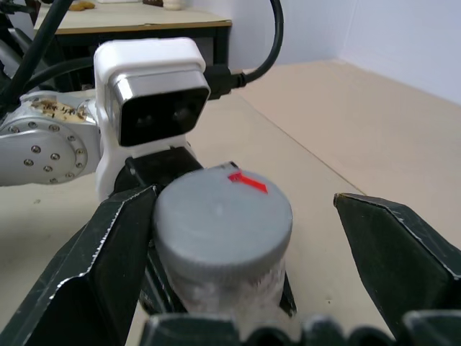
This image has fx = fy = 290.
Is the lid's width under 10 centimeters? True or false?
true

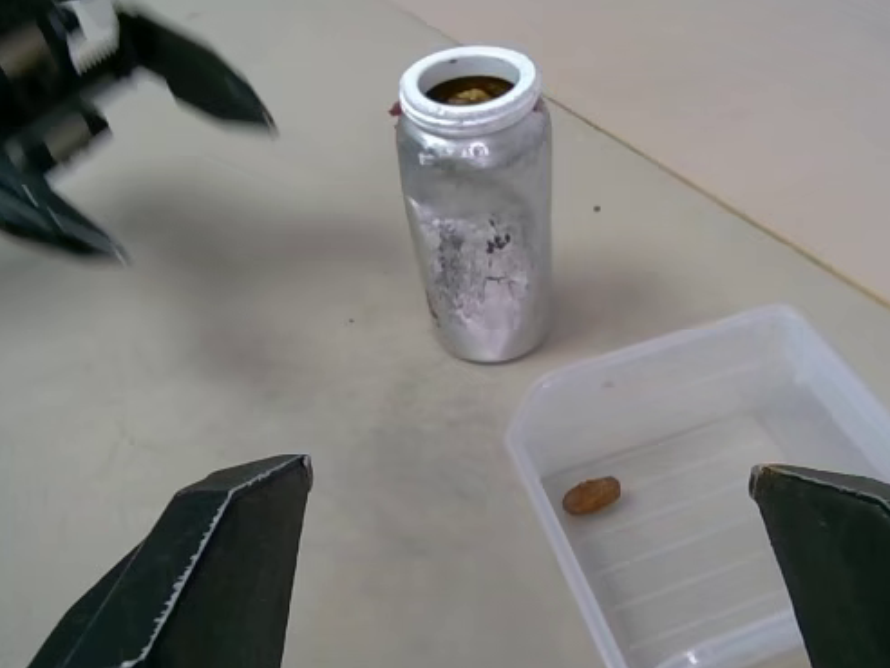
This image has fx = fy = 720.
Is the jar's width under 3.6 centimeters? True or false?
false

